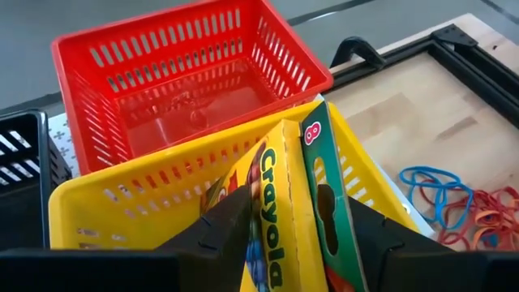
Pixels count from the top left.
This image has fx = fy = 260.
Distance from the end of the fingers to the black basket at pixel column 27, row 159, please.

18.1 cm

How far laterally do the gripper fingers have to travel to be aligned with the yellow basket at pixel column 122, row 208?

9.2 cm left

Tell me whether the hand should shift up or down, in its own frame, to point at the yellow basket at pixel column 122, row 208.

down

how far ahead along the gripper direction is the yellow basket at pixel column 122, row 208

3.5 cm

